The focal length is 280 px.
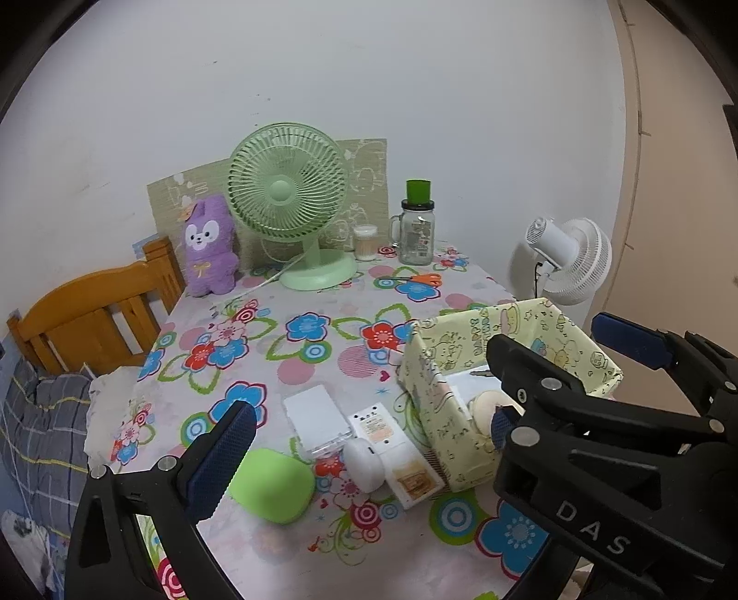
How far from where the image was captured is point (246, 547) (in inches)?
7.25

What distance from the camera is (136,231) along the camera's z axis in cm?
51.1

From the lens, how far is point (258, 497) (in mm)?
225

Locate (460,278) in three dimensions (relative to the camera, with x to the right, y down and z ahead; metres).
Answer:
(0.186, -0.094, 0.574)

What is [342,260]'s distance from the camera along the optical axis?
0.614 metres

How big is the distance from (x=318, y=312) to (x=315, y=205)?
0.183 metres

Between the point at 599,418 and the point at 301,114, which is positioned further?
the point at 301,114

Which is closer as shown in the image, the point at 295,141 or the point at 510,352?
the point at 510,352

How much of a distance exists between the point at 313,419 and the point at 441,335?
0.535ft

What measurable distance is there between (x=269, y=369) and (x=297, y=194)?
271 millimetres

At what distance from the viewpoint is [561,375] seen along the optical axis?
76mm

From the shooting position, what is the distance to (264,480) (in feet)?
0.791

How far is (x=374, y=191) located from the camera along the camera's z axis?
2.130 ft

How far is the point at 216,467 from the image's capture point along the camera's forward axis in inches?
2.89

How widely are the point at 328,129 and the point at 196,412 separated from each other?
61.6cm

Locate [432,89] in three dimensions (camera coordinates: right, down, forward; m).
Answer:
(0.150, -0.577, 0.515)

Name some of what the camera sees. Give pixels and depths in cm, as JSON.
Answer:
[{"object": "white flat box", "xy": [316, 418], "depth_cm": 28.1}, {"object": "green oval case", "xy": [272, 485], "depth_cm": 23.7}]

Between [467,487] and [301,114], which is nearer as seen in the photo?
[467,487]
